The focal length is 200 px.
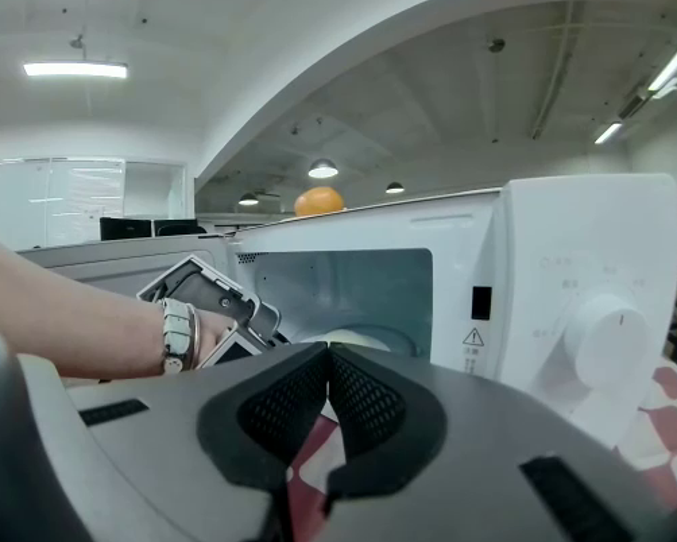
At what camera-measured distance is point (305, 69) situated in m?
0.969

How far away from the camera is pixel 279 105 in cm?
131.6

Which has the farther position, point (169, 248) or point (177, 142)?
point (177, 142)

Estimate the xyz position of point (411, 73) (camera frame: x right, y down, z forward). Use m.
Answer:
(1.139, -2.914, 2.129)

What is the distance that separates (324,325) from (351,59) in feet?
5.010

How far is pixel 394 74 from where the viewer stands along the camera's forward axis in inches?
85.05

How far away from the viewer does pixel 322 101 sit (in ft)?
8.600

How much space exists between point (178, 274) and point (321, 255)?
328mm

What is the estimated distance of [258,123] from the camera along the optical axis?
1525mm

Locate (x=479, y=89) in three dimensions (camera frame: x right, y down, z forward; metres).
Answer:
(2.537, -3.097, 2.327)

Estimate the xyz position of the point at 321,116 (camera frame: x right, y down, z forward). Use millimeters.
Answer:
(-283, -2655, 2916)

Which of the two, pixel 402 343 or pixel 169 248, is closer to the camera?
pixel 169 248

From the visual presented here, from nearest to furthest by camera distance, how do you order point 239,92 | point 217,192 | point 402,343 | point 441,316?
point 441,316, point 402,343, point 239,92, point 217,192

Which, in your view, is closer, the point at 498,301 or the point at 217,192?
the point at 498,301

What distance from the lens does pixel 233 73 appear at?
164.0 centimetres

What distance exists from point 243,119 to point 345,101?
2109 mm

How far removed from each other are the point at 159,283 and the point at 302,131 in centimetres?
416.2

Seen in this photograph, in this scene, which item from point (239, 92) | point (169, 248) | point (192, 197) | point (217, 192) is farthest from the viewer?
point (217, 192)

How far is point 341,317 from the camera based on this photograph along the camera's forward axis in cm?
46.2

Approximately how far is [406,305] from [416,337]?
0.259 feet

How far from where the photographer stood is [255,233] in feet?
0.834

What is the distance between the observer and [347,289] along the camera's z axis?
50.7cm

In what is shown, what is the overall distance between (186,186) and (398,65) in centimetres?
362.2
